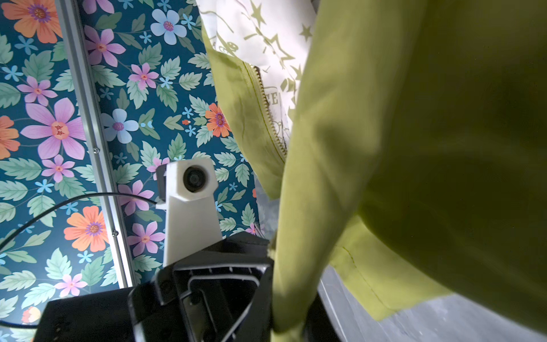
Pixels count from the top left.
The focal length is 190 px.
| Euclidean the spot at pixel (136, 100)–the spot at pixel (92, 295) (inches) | 20.6 |
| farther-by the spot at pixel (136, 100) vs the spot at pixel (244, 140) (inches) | 11.8 |
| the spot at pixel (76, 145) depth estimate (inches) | 19.1 |
